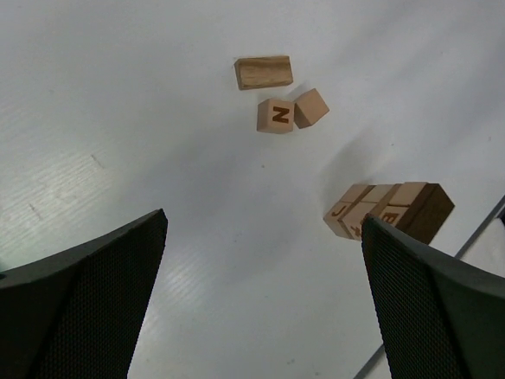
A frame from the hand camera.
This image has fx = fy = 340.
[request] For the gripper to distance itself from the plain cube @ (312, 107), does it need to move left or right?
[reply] left
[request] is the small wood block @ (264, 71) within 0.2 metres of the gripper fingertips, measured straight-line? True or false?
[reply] False.
